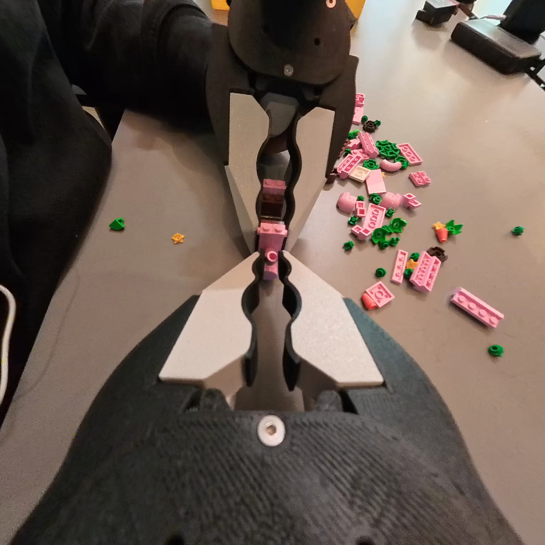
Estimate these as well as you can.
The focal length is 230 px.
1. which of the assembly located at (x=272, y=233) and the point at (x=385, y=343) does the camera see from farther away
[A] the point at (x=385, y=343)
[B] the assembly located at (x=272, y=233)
B
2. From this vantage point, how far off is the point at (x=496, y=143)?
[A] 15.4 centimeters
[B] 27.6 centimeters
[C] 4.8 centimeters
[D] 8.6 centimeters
B
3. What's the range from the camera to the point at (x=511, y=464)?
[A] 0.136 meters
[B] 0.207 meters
A
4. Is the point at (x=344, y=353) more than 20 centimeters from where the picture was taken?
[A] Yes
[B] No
B
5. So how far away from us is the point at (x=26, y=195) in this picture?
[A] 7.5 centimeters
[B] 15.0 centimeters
B
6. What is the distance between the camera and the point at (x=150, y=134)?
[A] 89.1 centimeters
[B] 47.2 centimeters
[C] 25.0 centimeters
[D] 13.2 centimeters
C
